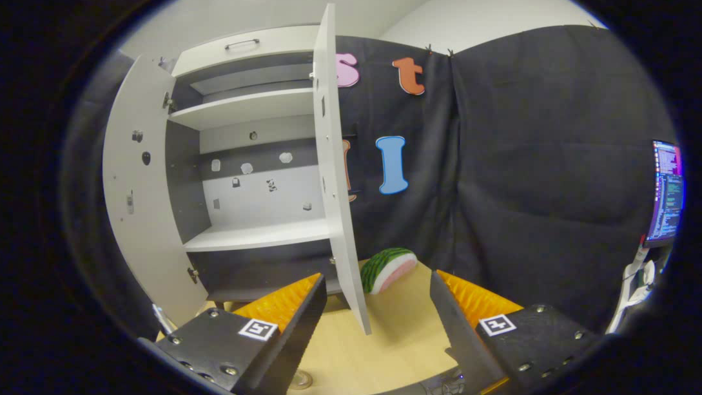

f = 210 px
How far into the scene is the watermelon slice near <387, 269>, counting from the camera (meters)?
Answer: 0.797 m.
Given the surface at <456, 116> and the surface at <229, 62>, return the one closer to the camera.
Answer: The surface at <229, 62>.
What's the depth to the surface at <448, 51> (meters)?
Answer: 0.950 m.
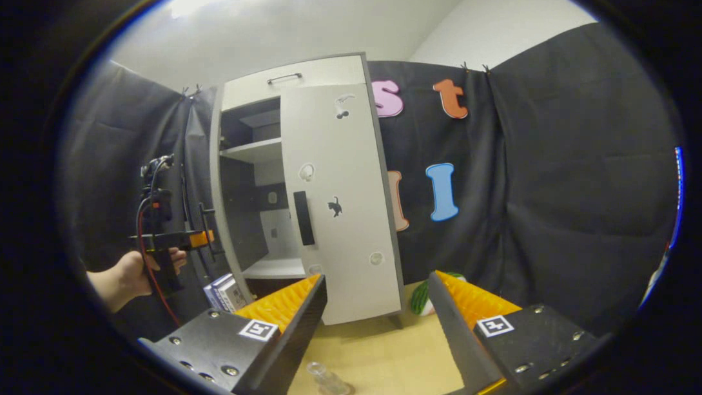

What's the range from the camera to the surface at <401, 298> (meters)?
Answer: 0.596 m.
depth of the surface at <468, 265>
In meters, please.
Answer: 1.012 m.
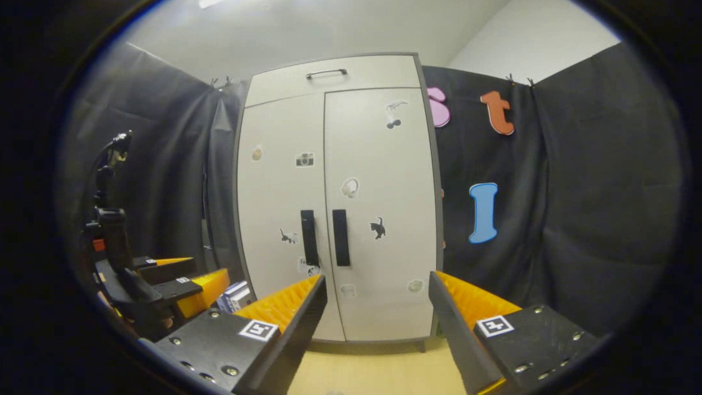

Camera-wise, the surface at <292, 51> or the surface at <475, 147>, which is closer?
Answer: The surface at <475, 147>.
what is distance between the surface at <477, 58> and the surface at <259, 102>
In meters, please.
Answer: 2.093 m.
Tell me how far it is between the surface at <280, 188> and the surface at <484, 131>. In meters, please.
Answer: 0.930 m.
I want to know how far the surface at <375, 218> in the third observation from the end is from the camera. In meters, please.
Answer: 1.041 m.
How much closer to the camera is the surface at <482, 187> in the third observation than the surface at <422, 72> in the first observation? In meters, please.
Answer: 0.126 m.
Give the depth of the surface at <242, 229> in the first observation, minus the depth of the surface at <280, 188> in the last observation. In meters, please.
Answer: 0.181 m.
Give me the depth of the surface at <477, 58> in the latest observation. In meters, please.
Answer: 1.306 m.
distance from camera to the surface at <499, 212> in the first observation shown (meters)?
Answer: 0.886 m.
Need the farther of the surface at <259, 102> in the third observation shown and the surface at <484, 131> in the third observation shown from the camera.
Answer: The surface at <484, 131> in the third observation shown.
